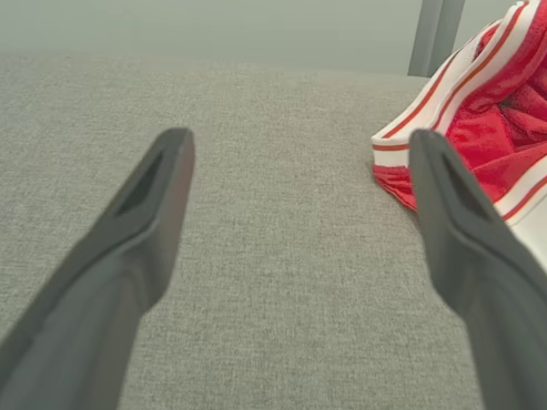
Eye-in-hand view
**What's the distance to point <221, 248> from the camera position in cm?**
about 29.7 centimetres

**Work out which of point <346, 327> and point <253, 218> is closer to the camera.**
point <346, 327>

**What distance is point <465, 188> from the camera at in cm?**
about 8.5 centimetres

**How far is point <202, 345> from me, looking through this camera in cm?**
about 25.4 centimetres

**Give the depth of point <214, 339> relative to the camera. Use cm.**
about 25.7 centimetres

